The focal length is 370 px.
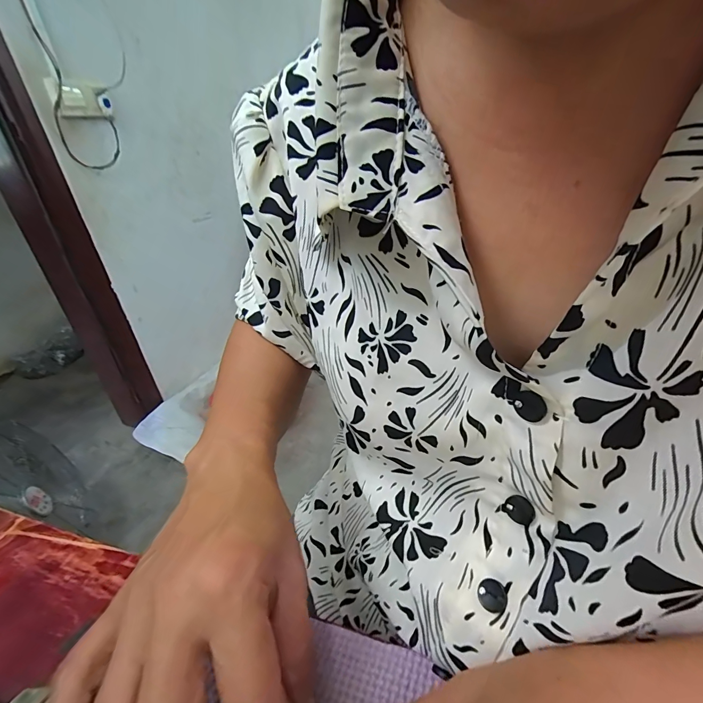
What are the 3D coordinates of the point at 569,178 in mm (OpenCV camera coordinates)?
(69, -55, 118)

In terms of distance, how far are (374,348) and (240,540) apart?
10.4 centimetres

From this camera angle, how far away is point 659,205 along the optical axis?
0.301 ft

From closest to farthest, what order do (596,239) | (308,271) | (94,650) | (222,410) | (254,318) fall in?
(596,239) < (94,650) < (308,271) < (222,410) < (254,318)

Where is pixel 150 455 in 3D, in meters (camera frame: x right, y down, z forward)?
(-0.762, 0.392, 1.407)

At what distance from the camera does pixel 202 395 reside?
1568mm

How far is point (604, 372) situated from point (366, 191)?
10.4cm

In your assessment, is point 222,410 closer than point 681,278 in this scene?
No

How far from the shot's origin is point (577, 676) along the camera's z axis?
114mm

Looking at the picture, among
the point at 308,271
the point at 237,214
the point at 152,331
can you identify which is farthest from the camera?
the point at 237,214

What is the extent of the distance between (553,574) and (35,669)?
0.868 ft

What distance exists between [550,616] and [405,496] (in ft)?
0.29

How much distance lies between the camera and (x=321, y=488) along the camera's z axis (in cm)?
38.1

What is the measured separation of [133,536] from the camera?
1.06 metres

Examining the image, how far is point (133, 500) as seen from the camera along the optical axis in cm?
118.1

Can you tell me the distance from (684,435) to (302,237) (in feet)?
0.61

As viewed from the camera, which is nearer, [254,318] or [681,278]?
[681,278]

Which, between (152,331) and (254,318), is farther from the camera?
(152,331)

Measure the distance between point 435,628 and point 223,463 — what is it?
0.13 m

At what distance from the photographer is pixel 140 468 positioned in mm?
1337

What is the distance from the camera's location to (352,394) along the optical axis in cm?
20.5

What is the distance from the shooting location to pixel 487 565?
0.17m

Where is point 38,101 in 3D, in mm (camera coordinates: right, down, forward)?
(-861, -687, 1021)
